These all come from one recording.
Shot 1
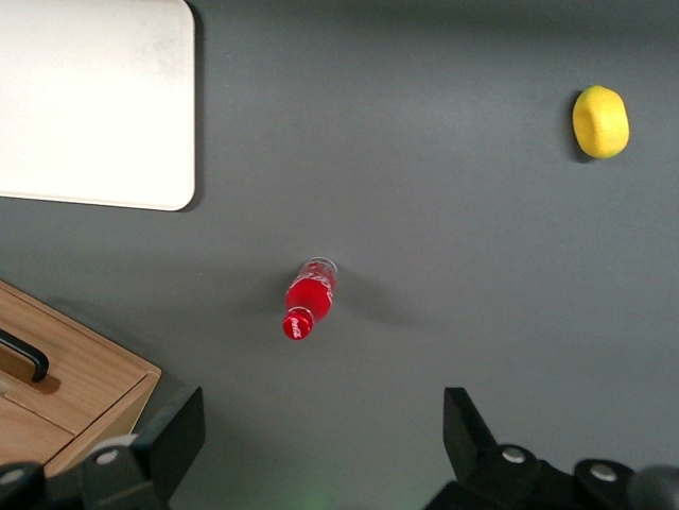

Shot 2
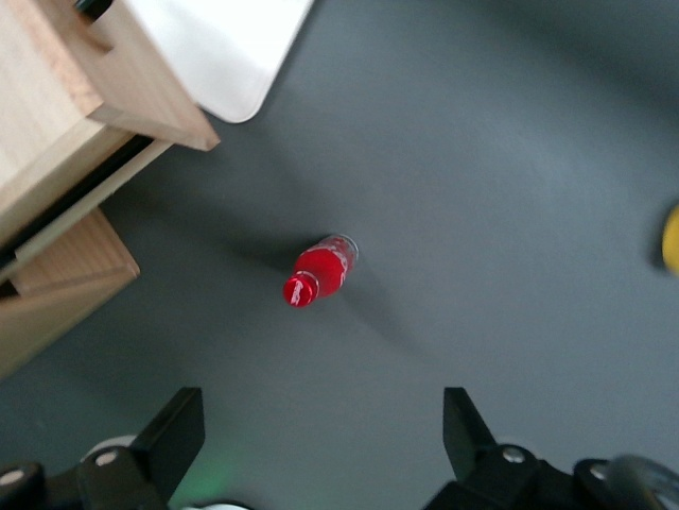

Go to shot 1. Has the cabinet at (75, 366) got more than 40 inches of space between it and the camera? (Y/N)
N

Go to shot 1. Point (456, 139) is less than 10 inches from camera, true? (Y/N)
N

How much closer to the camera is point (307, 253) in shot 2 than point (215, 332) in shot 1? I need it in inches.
7.3

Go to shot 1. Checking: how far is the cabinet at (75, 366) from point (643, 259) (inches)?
30.7

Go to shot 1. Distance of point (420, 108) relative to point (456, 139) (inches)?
2.4

